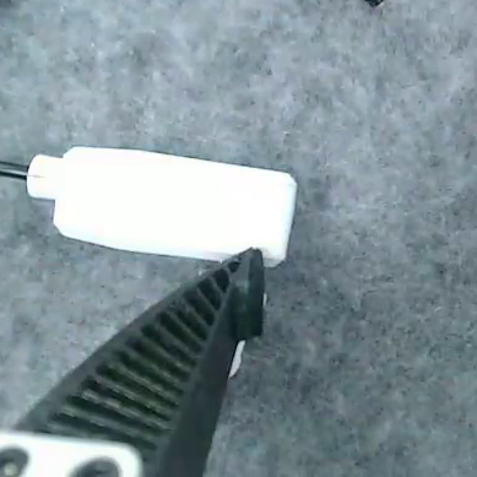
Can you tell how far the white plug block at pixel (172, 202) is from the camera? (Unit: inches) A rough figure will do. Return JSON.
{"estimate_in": 5}
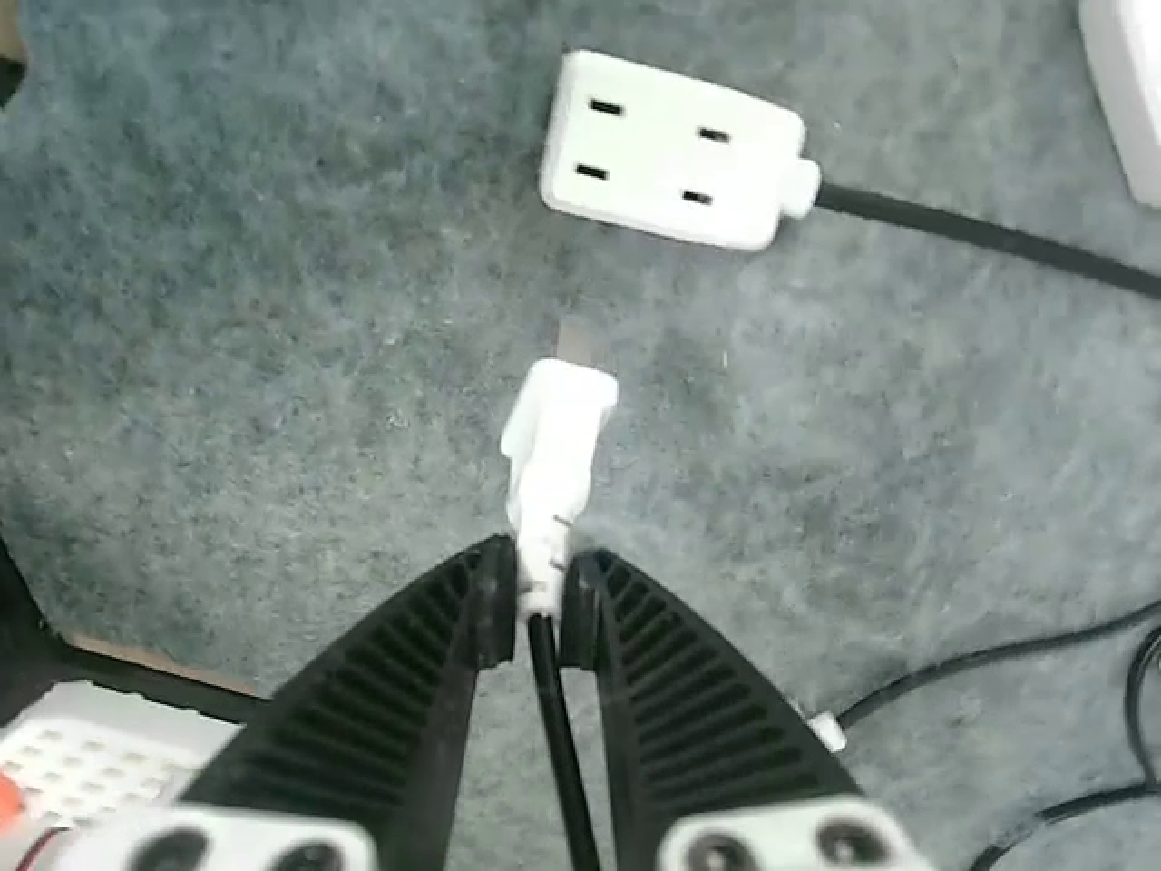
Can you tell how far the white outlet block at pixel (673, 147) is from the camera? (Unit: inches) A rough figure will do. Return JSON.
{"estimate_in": 6}
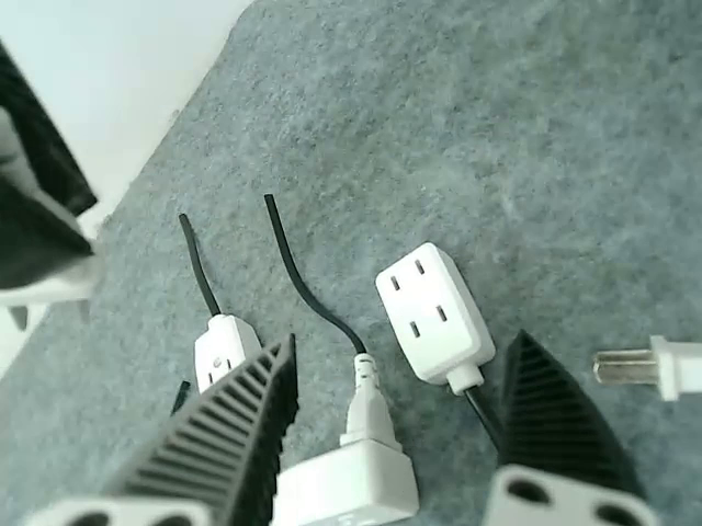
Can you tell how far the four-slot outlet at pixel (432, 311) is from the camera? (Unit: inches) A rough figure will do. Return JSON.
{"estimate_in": 7}
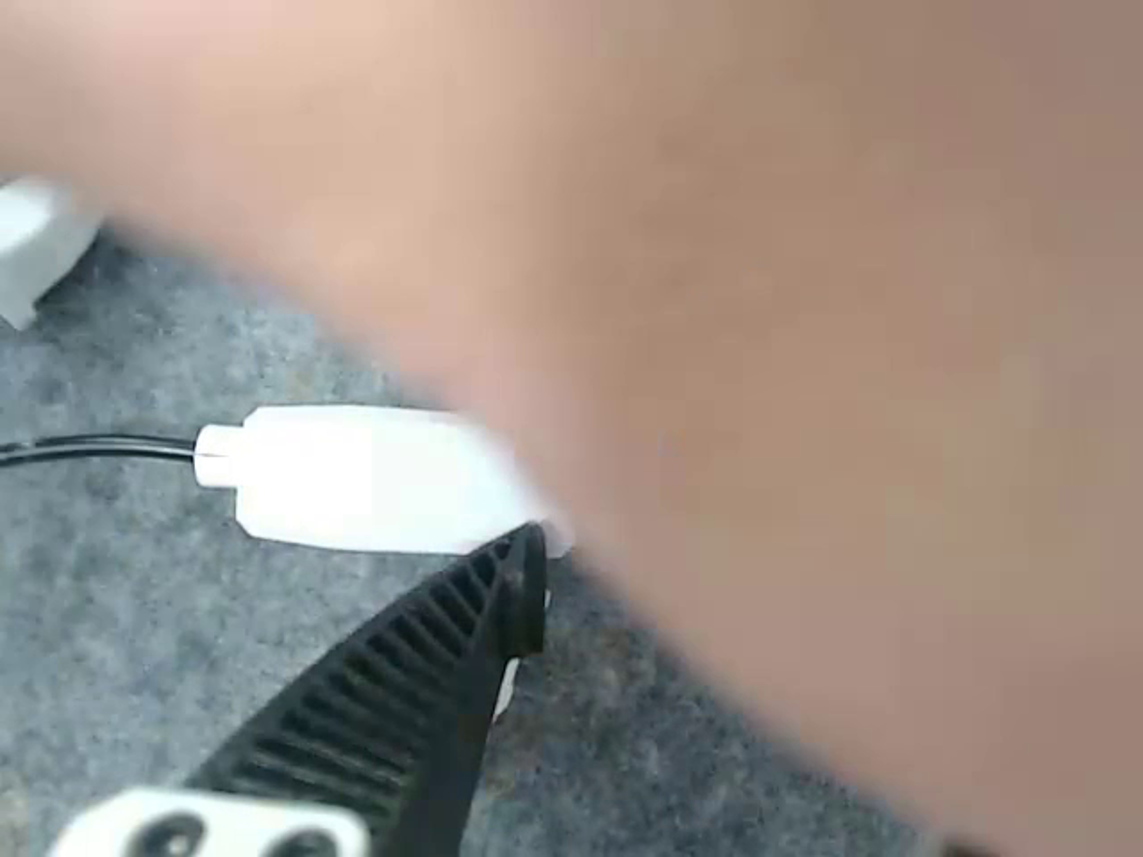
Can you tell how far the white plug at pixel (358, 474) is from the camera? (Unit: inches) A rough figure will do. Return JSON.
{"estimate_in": 5}
